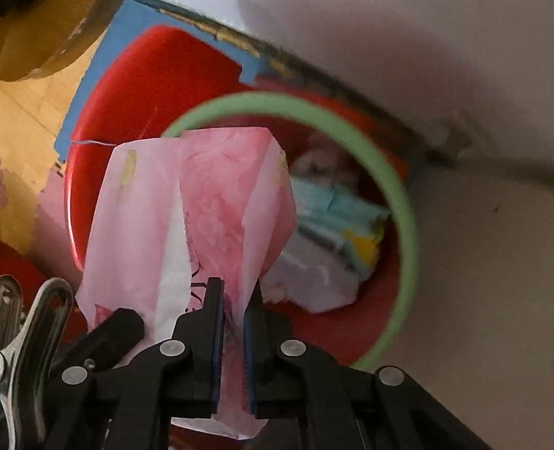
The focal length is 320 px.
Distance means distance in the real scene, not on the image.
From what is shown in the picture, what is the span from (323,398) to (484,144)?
0.390 metres

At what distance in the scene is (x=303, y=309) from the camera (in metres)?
0.377

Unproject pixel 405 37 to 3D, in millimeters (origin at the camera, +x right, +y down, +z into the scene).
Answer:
(117, -158, 224)

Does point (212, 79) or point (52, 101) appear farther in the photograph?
point (52, 101)

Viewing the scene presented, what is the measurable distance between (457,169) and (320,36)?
0.299 m

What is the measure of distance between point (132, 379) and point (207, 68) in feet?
1.023

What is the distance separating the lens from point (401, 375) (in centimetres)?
7.7

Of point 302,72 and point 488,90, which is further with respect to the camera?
point 302,72

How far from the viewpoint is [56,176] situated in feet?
2.721

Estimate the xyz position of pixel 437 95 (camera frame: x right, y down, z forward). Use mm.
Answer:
(187, -141, 307)

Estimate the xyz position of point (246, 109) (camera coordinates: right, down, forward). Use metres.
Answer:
(-0.020, -0.082, 0.214)

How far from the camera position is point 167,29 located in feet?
0.762

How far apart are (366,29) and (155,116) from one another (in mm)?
233

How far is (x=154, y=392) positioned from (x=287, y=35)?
19.47 inches

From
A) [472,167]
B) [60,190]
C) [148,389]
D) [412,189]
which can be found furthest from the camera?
[60,190]

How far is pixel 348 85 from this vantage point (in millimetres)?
534

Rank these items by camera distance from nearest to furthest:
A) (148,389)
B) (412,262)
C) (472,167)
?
1. (148,389)
2. (412,262)
3. (472,167)

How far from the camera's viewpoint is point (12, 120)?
82.5cm

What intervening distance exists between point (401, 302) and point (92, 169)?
11.85 inches

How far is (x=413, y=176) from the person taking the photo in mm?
659

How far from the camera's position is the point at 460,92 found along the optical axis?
0.846 feet

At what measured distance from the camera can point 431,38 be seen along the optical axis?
19.8 cm

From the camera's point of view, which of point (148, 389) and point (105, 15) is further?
point (105, 15)
